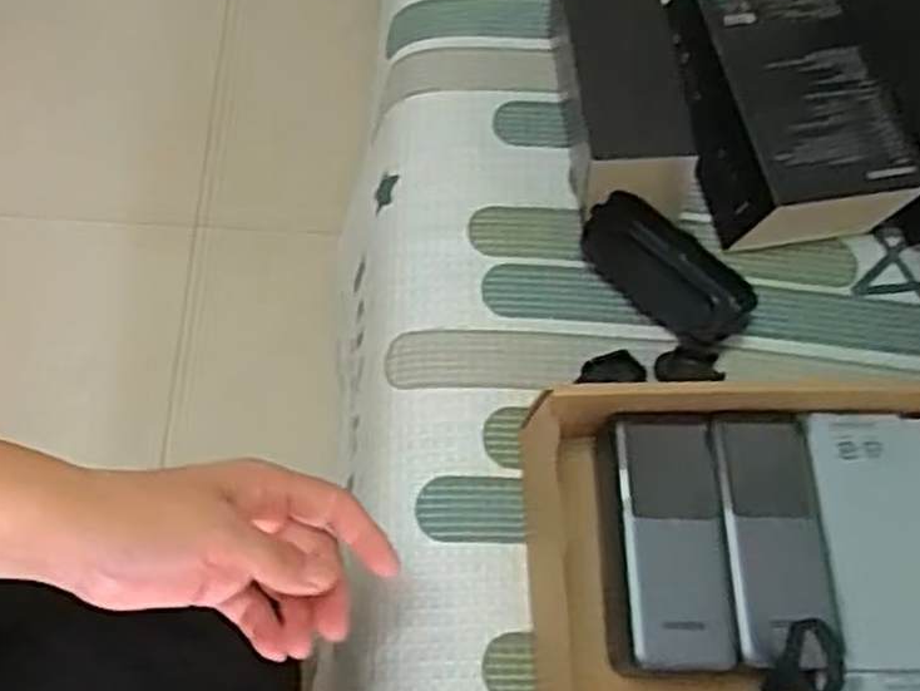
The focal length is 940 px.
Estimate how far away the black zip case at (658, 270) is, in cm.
59.6
